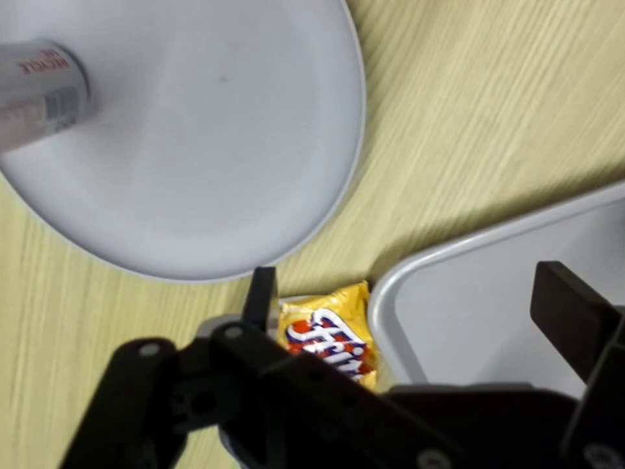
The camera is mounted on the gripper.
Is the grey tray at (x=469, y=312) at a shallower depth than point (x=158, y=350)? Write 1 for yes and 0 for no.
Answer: 0
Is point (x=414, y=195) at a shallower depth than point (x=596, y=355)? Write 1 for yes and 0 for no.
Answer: 0
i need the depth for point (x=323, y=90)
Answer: It's roughly 30.3 centimeters from the lens.
